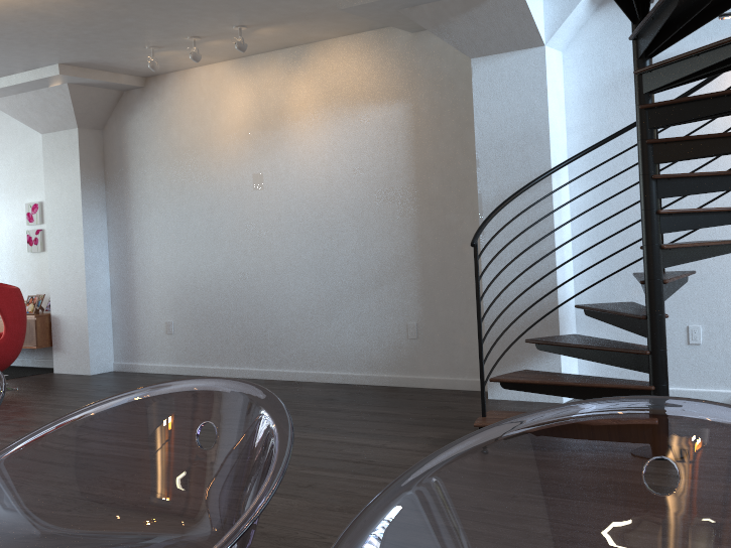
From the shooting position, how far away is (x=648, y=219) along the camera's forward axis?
15.3 ft

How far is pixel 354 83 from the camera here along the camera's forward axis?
7.58 m

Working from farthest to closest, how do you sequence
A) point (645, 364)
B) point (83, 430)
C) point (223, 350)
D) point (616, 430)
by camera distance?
point (223, 350), point (645, 364), point (83, 430), point (616, 430)

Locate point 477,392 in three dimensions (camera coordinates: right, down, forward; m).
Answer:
(0.87, 0.92, 6.98)

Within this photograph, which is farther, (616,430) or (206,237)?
(206,237)

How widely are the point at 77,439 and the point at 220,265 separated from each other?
290 inches

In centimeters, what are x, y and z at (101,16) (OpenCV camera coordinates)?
(-196, -192, 669)

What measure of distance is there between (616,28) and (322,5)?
2156 mm

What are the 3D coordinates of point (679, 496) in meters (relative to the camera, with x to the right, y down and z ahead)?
(0.32, 0.23, 0.91)

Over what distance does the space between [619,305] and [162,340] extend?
5185 millimetres

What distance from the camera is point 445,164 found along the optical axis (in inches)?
280

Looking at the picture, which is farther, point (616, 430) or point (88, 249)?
point (88, 249)

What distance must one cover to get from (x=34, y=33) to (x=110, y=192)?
2.58 meters

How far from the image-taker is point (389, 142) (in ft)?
24.3

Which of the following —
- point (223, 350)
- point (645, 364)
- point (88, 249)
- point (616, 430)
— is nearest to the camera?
point (616, 430)

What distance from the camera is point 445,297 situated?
23.6ft

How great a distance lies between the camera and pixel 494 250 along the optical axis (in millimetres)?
6562

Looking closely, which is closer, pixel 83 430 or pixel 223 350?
pixel 83 430

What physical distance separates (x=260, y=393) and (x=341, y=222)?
656cm

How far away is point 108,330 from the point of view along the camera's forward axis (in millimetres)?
9540

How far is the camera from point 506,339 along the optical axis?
21.5ft

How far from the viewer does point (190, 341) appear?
351 inches

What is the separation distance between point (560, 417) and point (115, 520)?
2.20 feet
